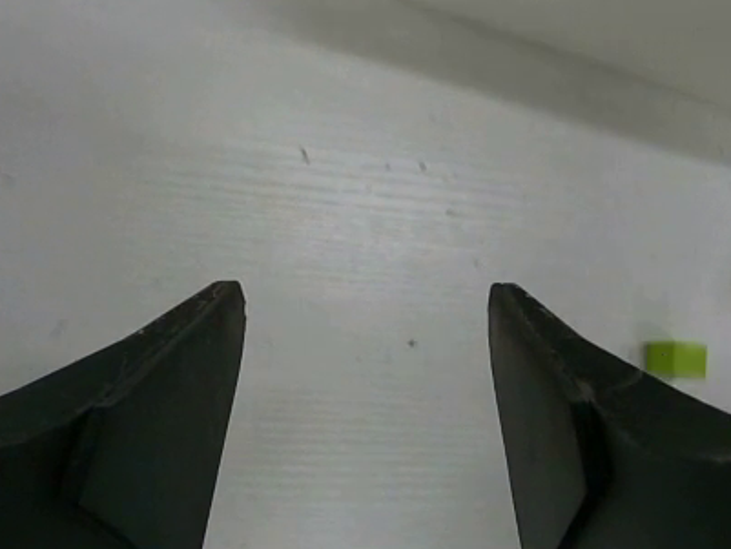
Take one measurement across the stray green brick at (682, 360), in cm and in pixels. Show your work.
True span ≈ 2.3 cm
Opposite edges: (644, 360), (706, 360)
Span in the image = 706 - 644 = 62 px
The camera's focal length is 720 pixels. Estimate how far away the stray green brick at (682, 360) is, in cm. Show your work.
Distance = focal length · true span / span in the image = 720 · 2.3 / 62 = 26.7 cm
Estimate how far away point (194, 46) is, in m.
0.232
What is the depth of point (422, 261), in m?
0.251
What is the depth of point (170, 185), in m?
0.222
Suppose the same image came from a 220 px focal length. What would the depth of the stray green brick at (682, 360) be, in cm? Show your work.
Distance = focal length · true span / span in the image = 220 · 2.3 / 62 = 8.2 cm
